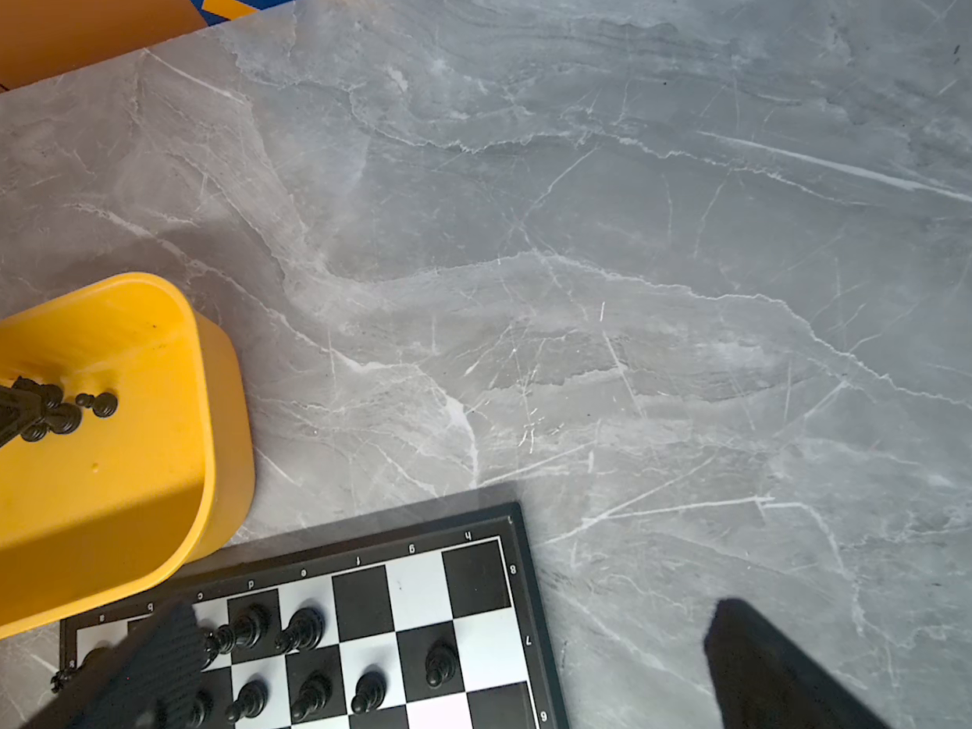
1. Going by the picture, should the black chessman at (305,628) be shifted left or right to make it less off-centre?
right
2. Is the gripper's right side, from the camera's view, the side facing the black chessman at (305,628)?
no
